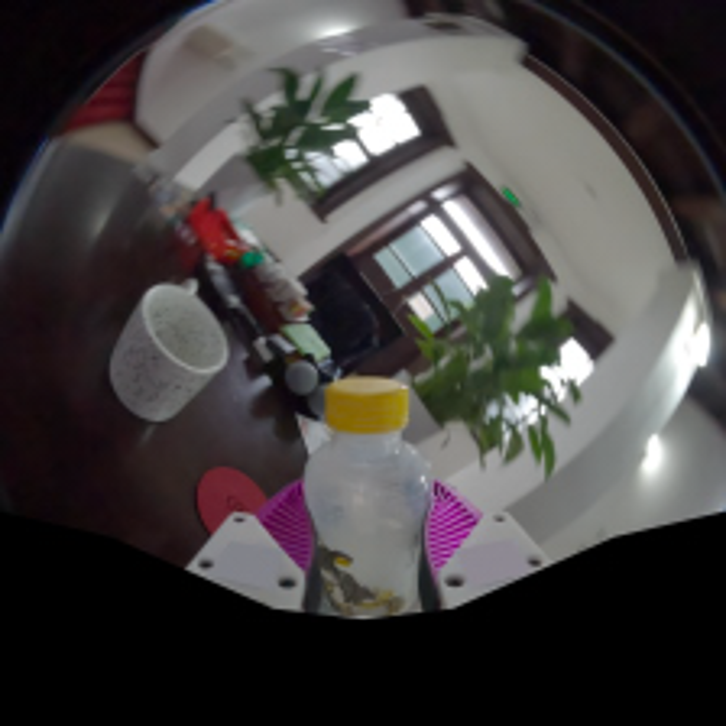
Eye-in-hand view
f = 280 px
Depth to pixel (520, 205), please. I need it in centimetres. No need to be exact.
238 centimetres
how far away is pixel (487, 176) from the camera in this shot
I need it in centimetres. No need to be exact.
240 centimetres
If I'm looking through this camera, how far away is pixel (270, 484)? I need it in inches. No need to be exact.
8 inches
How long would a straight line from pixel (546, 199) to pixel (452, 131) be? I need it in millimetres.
1325 millimetres
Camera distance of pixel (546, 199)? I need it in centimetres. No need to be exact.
201 centimetres
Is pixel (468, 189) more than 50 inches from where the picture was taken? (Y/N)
Y
